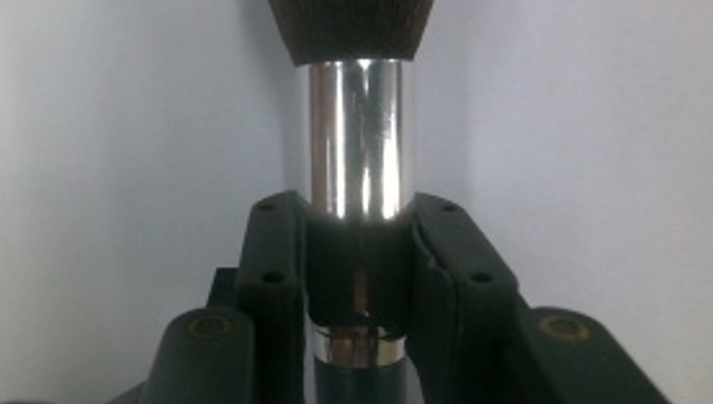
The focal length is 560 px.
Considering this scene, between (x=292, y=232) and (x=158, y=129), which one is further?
(x=158, y=129)

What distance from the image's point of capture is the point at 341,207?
8.1cm

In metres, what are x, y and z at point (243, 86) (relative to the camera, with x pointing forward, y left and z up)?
(0.109, 0.023, 0.023)

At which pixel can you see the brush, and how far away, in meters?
(353, 140), 0.079 meters

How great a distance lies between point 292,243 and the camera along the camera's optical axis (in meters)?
0.08

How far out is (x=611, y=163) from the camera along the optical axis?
0.11 metres

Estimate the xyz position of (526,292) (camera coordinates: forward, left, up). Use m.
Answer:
(0.115, -0.033, -0.018)

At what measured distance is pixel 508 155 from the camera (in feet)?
0.37

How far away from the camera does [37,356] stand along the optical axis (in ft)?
0.37

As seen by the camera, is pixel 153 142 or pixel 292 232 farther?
pixel 153 142

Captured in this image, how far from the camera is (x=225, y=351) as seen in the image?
61 millimetres

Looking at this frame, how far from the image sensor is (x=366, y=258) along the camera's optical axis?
81 millimetres

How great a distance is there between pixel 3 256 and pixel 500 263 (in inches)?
3.86

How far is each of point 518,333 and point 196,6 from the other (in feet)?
0.27

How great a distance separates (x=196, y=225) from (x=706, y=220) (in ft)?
0.33

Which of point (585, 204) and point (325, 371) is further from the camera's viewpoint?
point (585, 204)

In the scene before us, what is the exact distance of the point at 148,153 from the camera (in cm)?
10.9

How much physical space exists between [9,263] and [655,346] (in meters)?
0.13
